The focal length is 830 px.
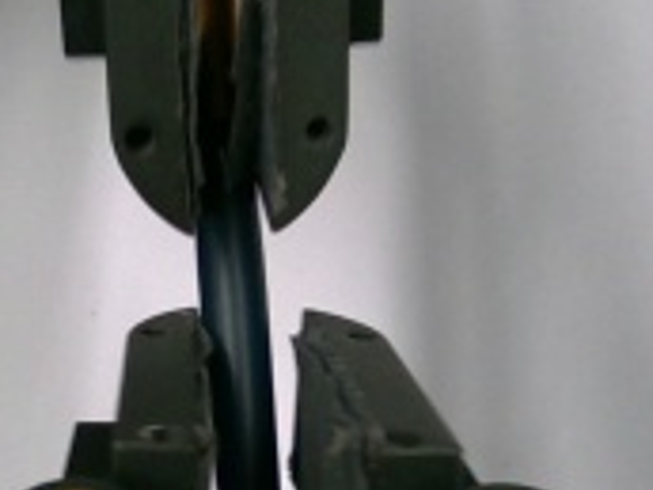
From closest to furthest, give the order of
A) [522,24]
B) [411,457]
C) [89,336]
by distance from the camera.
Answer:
[411,457], [89,336], [522,24]

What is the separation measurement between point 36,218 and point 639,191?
0.166 metres

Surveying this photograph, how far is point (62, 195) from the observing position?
0.232 m

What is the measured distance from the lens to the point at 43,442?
0.662 feet

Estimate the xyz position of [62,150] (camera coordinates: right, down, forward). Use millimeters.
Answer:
(-78, -29, 238)

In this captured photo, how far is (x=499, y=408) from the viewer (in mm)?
214

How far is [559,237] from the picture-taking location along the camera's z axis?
9.27 inches

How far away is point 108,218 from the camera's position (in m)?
0.230

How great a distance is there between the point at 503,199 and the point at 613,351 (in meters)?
0.049

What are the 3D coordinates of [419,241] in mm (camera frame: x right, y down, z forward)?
(24, -1, 233)

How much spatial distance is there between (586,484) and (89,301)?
0.437 ft

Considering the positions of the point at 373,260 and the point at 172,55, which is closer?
the point at 172,55

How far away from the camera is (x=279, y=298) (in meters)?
0.224

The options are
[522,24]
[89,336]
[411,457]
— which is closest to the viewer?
[411,457]

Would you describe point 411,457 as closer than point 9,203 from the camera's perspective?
Yes

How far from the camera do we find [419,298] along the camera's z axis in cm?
22.6

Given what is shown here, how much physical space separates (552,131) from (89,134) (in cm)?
13.2

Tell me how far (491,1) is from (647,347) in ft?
0.369

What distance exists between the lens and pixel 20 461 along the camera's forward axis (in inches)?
7.84

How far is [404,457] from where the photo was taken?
7.6 centimetres

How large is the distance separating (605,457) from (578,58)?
0.116 meters

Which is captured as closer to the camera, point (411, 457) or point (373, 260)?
point (411, 457)

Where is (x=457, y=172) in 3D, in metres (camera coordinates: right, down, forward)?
(0.035, -0.019, 0.243)
